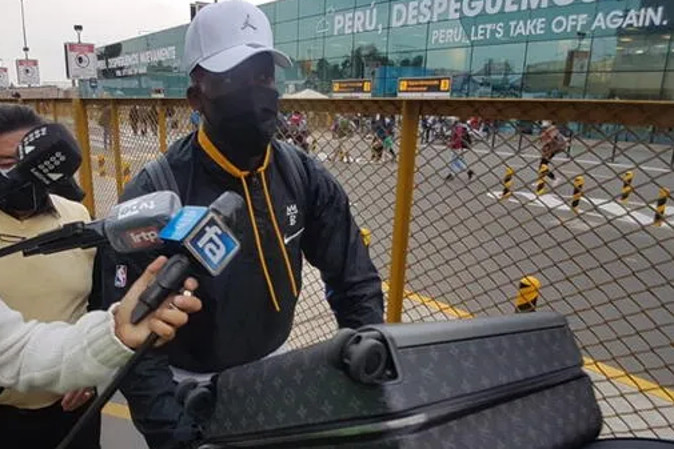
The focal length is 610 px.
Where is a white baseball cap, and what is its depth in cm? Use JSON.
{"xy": [228, 36], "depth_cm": 128.1}
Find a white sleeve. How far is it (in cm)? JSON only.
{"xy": [28, 340], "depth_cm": 101.8}
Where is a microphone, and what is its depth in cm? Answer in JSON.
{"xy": [107, 231], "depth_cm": 89.2}
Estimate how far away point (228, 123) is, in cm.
131.0
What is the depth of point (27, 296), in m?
1.36
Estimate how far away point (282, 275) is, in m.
1.36
